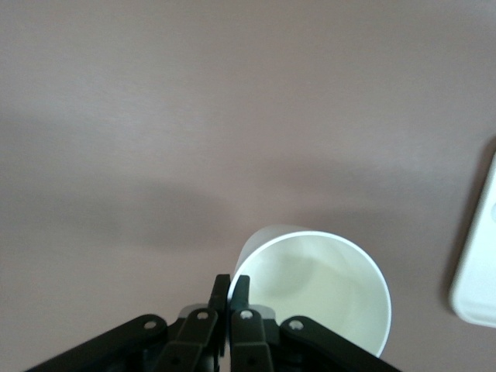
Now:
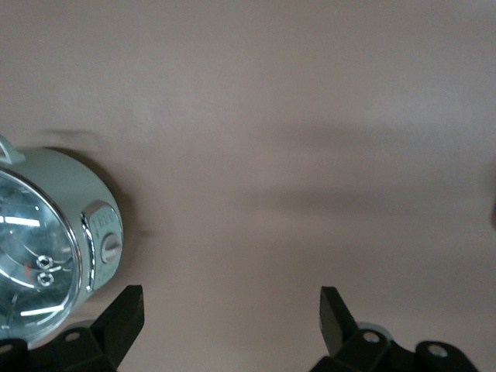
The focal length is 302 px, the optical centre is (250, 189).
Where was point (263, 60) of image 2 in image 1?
[138, 34]
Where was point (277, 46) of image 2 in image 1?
[159, 17]
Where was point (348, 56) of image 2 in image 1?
[258, 45]
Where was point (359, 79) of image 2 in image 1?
[271, 78]
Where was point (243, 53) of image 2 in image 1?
[110, 19]
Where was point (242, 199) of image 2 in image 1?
[95, 228]
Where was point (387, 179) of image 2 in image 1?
[302, 222]
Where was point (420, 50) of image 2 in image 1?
[357, 51]
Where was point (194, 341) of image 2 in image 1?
out of view
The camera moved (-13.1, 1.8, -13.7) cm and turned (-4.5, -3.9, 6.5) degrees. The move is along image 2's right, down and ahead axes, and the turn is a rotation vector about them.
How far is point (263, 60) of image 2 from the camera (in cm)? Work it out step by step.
Same point in image 1: (138, 34)
Lens distortion: small
Corrected for the turn = (138, 34) rotated by (4.5, 3.9, -6.5) degrees = (138, 20)
Shift in x = 138 − 263 = -125 px
Pixels from centre = 138 − 250 = -112 px
Depth = (focal length × move right − pixels from centre × move ahead) / shift = (302 × (-13.1) − (-112) × (-13.7)) / (-125) = (-3956.2 − 1534.4) / (-125) = -5490.6 / (-125) = 43.9 cm
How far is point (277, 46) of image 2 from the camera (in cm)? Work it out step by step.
Same point in image 1: (159, 17)
Lens distortion: small
Corrected for the turn = (159, 17) rotated by (4.5, 3.9, -6.5) degrees = (157, -1)
Shift in x = 157 − 277 = -120 px
Pixels from centre = 157 − 250 = -93 px
Depth = (focal length × move right − pixels from centre × move ahead) / shift = (302 × (-13.1) − (-93) × (-13.7)) / (-120) = (-3956.2 − 1274.1) / (-120) = -5230.3 / (-120) = 43.6 cm
